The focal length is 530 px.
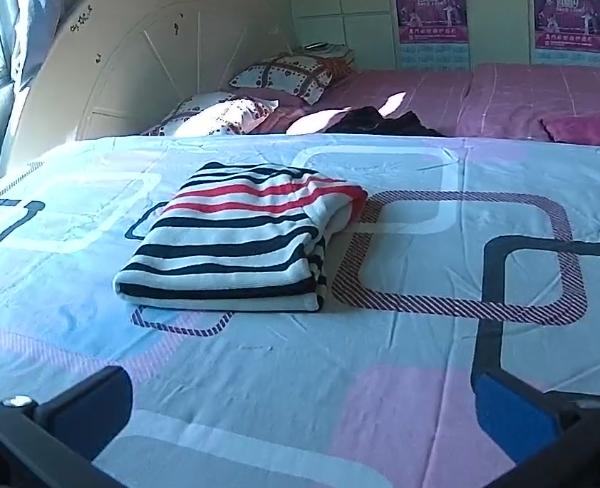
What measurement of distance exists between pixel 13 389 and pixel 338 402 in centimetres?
30.9

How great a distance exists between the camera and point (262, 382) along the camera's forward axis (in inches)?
16.91

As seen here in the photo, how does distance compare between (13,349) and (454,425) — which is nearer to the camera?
(454,425)

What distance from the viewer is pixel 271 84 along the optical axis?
6.922 feet

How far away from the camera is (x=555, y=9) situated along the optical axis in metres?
2.345

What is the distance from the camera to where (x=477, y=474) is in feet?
1.047

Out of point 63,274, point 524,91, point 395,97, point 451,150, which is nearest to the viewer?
point 63,274

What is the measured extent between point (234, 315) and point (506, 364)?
25.7 cm

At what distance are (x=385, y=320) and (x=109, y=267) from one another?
0.345 metres

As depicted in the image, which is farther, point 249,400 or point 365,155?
point 365,155

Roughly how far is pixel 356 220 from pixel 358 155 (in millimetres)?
204

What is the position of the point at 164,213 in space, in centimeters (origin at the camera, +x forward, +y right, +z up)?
(61.1, -15.8, 3.6)

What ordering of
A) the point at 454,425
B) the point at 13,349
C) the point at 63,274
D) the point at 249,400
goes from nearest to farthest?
1. the point at 454,425
2. the point at 249,400
3. the point at 13,349
4. the point at 63,274

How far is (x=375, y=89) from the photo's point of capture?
7.075 feet

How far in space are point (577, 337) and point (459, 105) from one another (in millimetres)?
1505

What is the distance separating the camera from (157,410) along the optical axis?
0.413 metres

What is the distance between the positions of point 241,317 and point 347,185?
0.224 metres

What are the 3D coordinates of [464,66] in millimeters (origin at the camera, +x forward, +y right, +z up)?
(2694, 895, 967)

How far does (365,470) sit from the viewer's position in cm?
34.0

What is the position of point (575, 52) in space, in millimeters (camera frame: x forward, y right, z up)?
(2425, 1456, 1021)

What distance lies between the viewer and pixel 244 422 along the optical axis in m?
0.393

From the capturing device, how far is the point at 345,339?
46.1 centimetres
